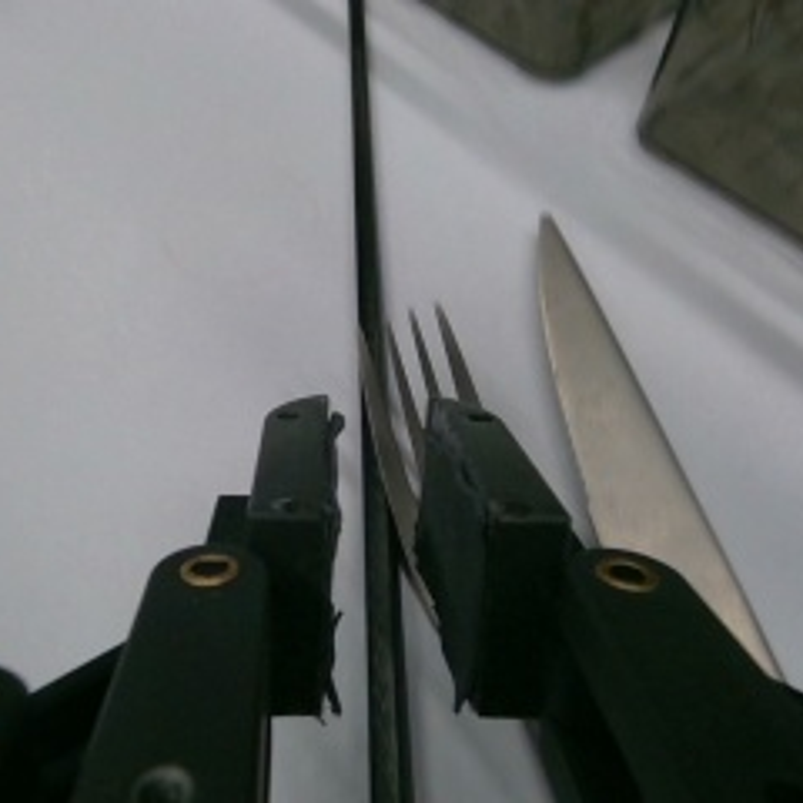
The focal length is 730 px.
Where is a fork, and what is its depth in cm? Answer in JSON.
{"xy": [403, 383], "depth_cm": 15.1}
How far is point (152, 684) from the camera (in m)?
0.054
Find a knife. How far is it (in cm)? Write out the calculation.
Location: (600, 383)
Opposite edges: (583, 486), (667, 444)
Size in the image = √((667 - 583)² + (486 - 444)²) = 94 px
Actual size ≈ 1.9 cm
Depth = focal length × actual size / size in the image = 730 × 1.9 / 94 = 14.8 cm
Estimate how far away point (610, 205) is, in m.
0.171
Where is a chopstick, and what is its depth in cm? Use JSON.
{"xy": [363, 202], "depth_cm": 17.9}
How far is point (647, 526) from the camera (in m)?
0.132
